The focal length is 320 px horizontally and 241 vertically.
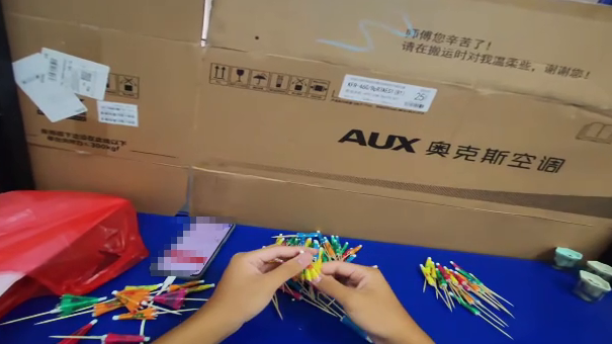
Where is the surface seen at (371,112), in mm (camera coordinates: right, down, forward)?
(104, -127, 500)

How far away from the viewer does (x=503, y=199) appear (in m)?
0.58

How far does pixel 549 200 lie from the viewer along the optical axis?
0.59 metres

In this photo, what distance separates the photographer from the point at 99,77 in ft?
1.59

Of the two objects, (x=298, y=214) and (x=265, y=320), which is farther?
(x=298, y=214)

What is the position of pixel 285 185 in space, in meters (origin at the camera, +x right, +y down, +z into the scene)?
(-0.036, 0.029, 0.585)

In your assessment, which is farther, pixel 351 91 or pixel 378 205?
pixel 378 205

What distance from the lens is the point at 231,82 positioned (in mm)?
479

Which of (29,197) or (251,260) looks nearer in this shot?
(251,260)

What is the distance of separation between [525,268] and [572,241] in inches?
4.79

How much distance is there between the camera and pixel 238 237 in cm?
60.6

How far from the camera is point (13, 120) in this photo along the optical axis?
0.53 meters

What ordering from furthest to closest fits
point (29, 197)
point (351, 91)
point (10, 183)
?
point (10, 183)
point (29, 197)
point (351, 91)

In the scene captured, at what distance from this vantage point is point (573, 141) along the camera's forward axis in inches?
20.92

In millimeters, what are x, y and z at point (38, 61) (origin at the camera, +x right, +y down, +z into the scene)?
(-406, -223, 472)

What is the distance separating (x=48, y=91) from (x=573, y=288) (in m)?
0.98

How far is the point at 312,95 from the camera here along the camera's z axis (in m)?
0.49

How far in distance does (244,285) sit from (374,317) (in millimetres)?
145

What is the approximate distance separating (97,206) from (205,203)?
173 mm

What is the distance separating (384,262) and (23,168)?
688mm

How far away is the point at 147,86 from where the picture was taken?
0.49 metres

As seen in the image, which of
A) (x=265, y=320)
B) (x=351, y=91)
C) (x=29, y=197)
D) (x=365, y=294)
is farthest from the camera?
(x=29, y=197)

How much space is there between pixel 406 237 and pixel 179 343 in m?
0.43
